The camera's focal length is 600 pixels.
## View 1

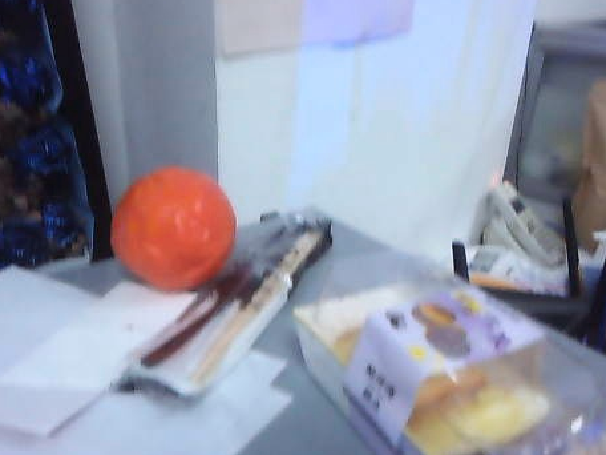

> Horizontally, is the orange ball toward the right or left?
left
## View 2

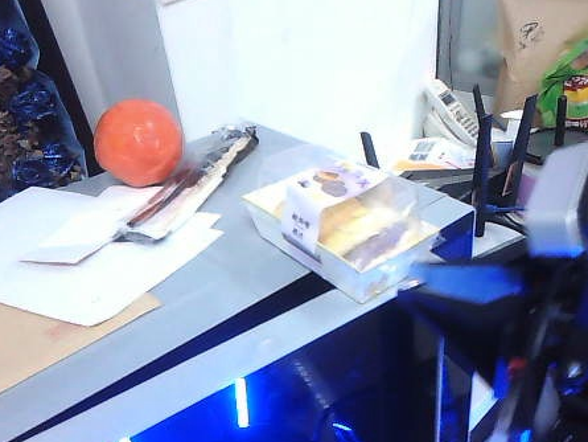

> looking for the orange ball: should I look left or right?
left
